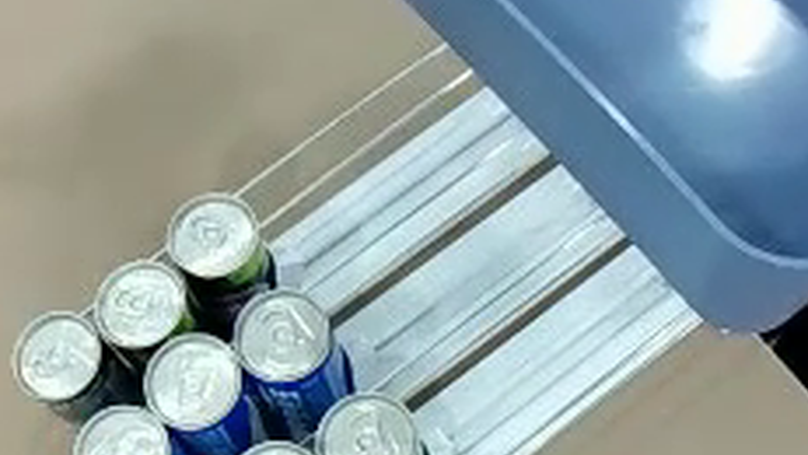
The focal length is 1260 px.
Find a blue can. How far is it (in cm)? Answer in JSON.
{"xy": [285, 344], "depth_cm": 65.2}
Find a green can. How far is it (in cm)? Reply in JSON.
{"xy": [372, 449], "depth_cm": 62.9}
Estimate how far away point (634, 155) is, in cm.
45.4
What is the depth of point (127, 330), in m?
0.682
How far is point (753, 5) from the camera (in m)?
0.569
